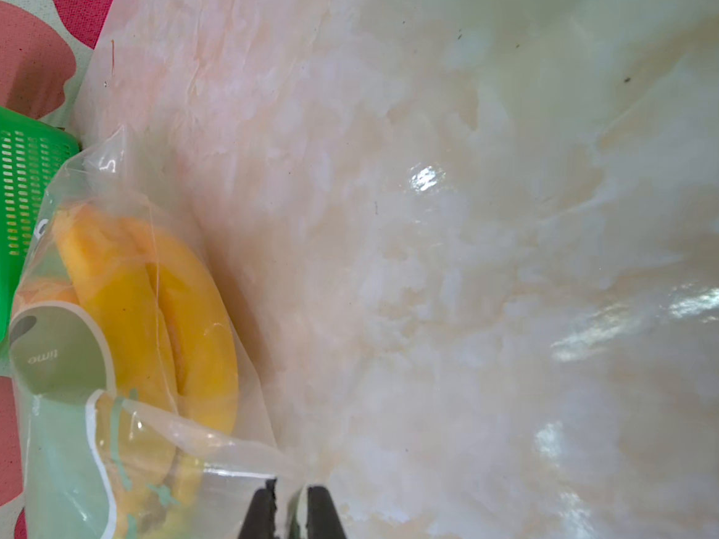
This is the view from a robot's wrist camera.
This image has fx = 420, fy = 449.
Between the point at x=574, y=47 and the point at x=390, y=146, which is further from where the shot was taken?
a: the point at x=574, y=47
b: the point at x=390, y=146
b
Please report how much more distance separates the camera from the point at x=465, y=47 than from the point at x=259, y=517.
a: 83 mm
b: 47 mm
a
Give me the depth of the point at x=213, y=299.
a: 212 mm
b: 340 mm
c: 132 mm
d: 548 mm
a
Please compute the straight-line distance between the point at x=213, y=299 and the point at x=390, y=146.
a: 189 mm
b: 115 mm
b
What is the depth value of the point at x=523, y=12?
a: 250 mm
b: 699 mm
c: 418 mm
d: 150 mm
d
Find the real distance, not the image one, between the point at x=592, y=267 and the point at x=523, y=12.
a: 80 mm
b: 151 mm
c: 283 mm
a
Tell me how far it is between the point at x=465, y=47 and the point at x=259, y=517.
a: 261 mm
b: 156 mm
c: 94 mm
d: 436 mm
b
